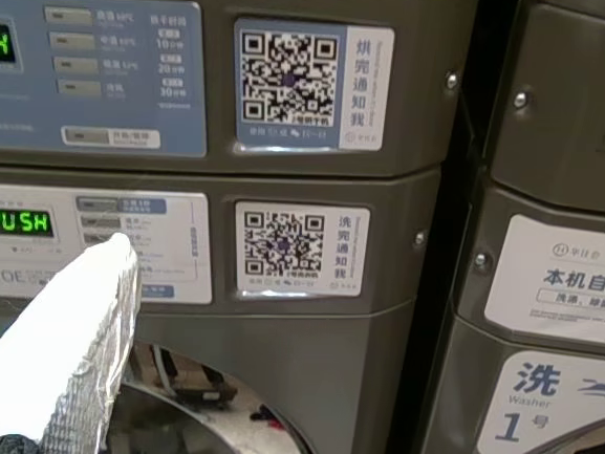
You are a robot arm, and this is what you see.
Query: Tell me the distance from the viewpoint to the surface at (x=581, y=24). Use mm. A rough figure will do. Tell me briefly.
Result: It's roughly 410 millimeters from the lens.
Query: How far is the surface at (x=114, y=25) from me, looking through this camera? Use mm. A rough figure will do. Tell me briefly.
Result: Roughly 425 millimeters.
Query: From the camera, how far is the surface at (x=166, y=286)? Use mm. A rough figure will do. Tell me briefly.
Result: 543 millimeters, roughly.
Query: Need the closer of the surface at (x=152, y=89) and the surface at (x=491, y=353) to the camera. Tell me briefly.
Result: The surface at (x=152, y=89), by the look of it.
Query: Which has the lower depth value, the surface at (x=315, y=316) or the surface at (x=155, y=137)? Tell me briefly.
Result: That would be the surface at (x=155, y=137).
